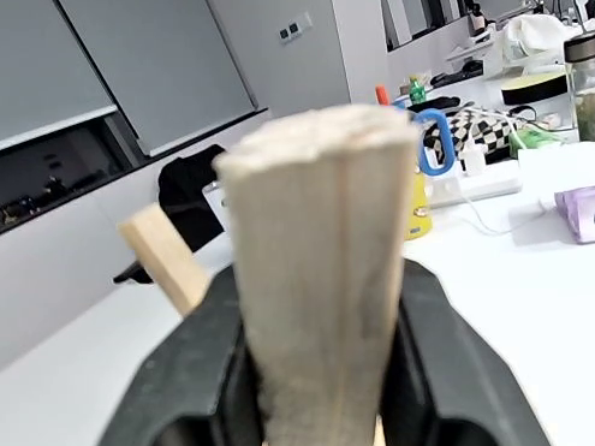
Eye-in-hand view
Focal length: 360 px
the spot at 571,396 depth (m) ... 0.263
depth to the leg at 320,304 (m) ... 0.058
point-to-point distance the spot at 216,190–the leg at 320,304 (m) ... 0.728
the spot at 459,190 depth (from camera) (m) ... 0.624
depth of the spot at 552,386 (m) ... 0.276
